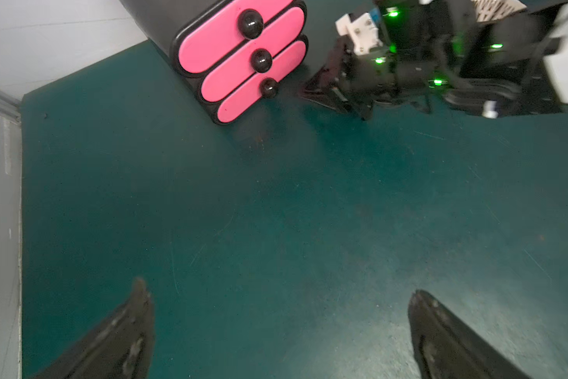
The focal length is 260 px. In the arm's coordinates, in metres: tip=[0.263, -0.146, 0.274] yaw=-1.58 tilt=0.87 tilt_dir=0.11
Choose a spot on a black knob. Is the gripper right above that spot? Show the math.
Black knob: pixel (248, 20)
Going straight down, the gripper lands at: (311, 281)
Error right in the picture ~ -0.051 m
Error up in the picture ~ 0.248 m
Picture right, in the arm's axes = (cos(yaw), sin(yaw)) = (cos(-1.58), sin(-1.58)) = (-0.009, -1.000)
Picture up, in the arm's axes = (-sin(yaw), cos(yaw)) = (1.000, -0.009)
Move = error right * picture right + error up * picture up = -0.051 * (-0.009, -1.000) + 0.248 * (1.000, -0.009) = (0.248, 0.049) m
Goal = tip + move = (0.263, -0.146) + (0.248, 0.049) = (0.511, -0.097) m
Length of the move = sqrt(0.248**2 + 0.049**2) = 0.253 m
Lined up (within 0.02 m)? 0.253 >= 0.02, so no
